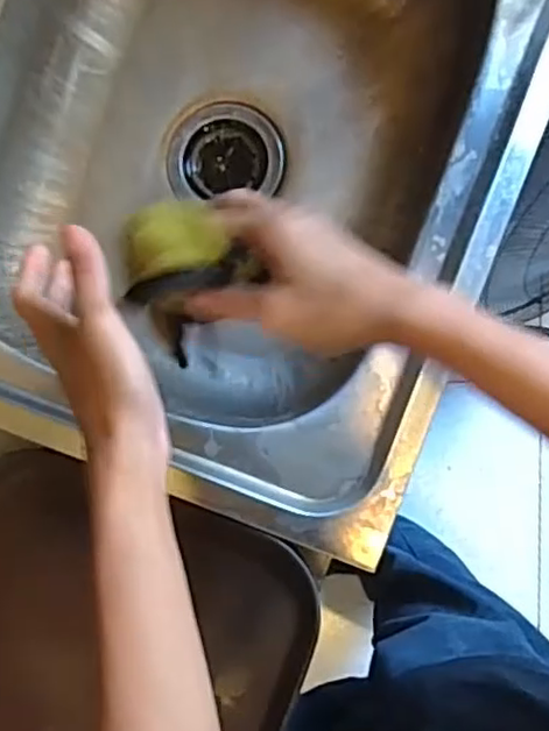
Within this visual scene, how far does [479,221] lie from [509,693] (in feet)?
1.099

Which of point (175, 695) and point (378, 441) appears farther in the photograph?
point (378, 441)

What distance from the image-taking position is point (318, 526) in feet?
1.886

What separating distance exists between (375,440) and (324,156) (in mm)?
283

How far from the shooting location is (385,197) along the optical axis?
693mm

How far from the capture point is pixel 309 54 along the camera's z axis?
27.74 inches

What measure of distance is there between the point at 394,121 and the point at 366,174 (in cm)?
5.1

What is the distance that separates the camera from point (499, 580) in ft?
4.490

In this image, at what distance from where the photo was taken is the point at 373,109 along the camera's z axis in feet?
2.290

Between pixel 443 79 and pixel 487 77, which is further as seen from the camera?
pixel 443 79

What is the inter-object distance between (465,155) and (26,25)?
0.388 metres

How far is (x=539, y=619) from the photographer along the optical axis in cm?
132.0

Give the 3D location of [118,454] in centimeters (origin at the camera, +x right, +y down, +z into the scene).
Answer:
(-7.6, 4.4, 35.8)

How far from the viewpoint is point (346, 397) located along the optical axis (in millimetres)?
576

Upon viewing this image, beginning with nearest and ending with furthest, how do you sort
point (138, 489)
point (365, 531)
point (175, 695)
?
point (175, 695), point (138, 489), point (365, 531)

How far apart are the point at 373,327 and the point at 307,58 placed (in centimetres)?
40.9

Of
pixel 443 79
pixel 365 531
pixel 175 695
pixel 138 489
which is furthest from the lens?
pixel 443 79

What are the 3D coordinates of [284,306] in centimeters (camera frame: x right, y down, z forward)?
(0.5, -3.0, 39.6)

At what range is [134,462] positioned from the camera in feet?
1.182

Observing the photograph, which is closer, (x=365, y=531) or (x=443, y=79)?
(x=365, y=531)

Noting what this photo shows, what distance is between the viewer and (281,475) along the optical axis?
57.8cm

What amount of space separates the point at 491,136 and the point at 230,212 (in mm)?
254

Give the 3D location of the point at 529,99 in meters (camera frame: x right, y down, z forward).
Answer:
(0.188, -0.194, 0.570)
